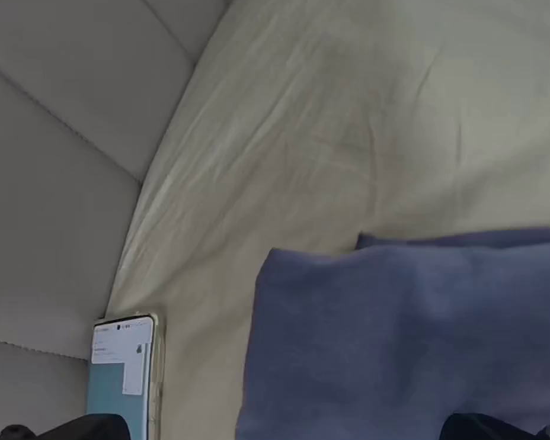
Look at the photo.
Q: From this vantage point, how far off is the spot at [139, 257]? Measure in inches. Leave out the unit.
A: 11
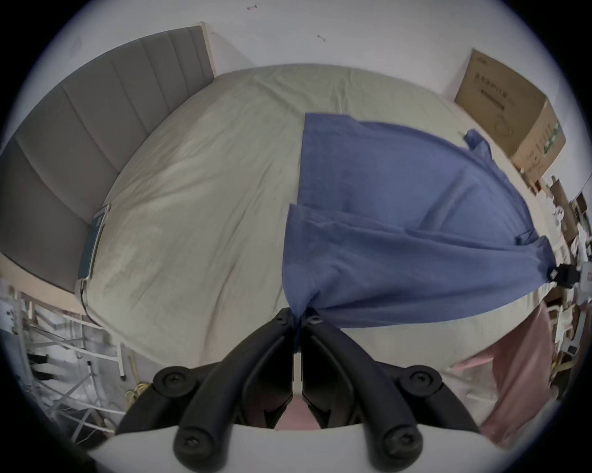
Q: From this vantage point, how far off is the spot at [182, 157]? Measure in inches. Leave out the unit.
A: 10
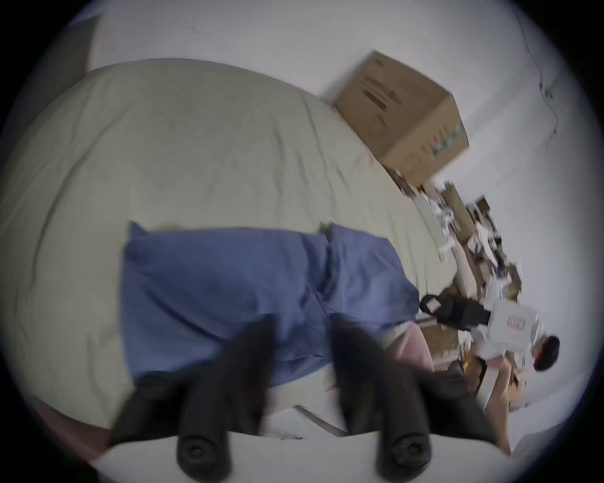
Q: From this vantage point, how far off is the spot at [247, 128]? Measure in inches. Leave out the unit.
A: 12
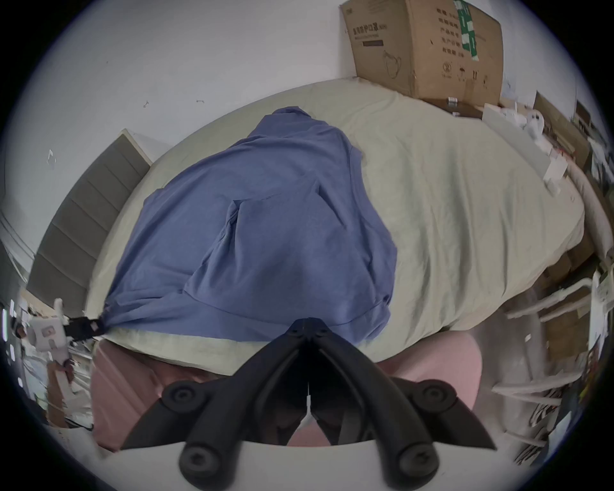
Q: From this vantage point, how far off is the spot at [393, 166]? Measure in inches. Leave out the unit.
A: 10
